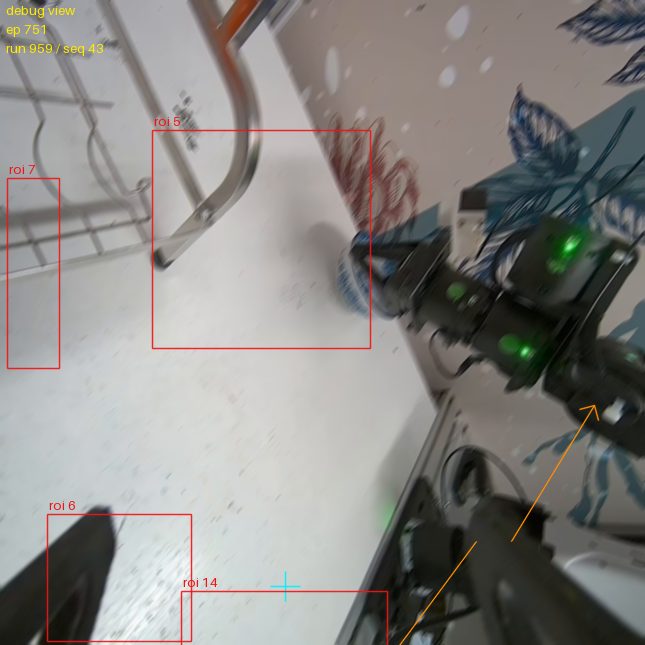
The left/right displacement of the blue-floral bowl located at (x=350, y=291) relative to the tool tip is 3 inches right.
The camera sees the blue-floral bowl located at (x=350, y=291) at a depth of 19 inches.
